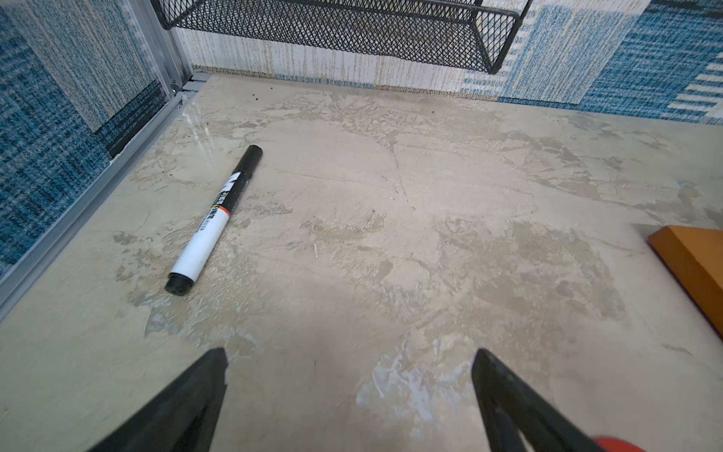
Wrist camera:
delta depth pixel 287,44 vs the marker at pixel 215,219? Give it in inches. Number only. 6.9
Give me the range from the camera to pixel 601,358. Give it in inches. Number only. 6.6
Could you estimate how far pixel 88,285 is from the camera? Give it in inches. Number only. 6.8
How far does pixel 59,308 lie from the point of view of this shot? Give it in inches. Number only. 6.4
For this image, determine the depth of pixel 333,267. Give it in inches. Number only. 7.6
